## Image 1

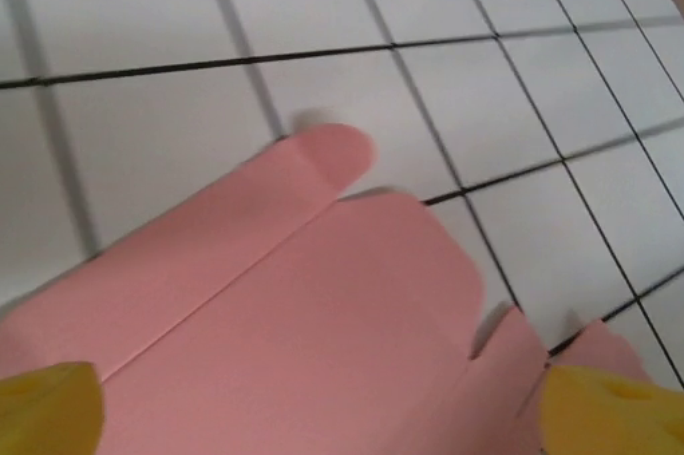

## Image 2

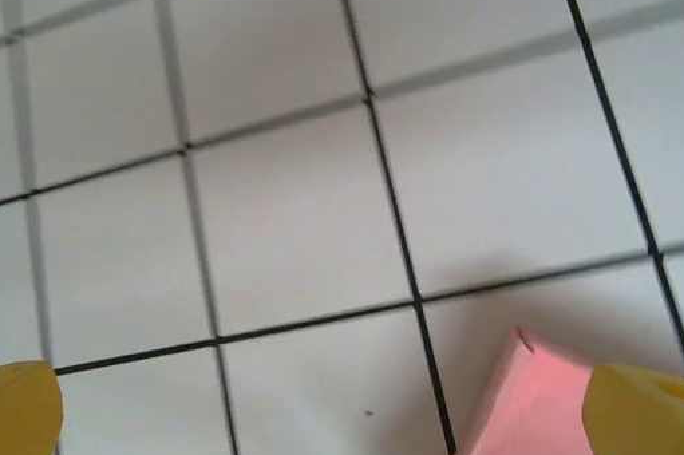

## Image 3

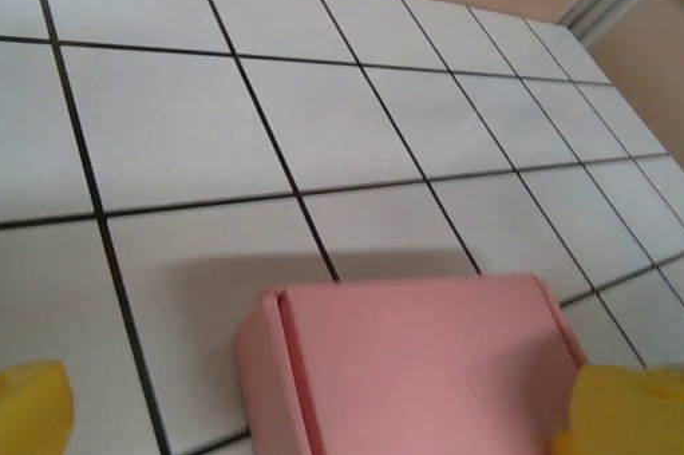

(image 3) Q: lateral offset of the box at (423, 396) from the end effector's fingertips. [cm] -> I'd say 3.8 cm to the right.
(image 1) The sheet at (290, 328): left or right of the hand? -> Left for the sheet at (290, 328).
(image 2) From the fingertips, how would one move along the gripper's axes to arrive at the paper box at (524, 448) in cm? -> That's 8.7 cm to the right, 12.1 cm down and 8.2 cm forward.
